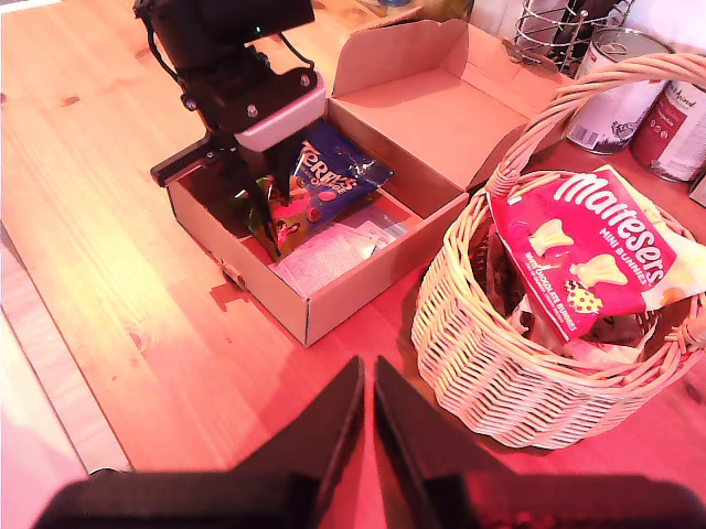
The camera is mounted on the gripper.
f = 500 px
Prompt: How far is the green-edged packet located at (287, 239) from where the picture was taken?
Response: 468 mm

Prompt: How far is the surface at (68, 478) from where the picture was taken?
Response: 334 mm

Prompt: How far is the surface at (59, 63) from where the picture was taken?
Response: 644 mm

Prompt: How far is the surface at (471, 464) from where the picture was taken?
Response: 80 mm

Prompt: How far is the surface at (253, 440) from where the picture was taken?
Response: 363 mm

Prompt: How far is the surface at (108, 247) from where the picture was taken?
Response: 461 mm

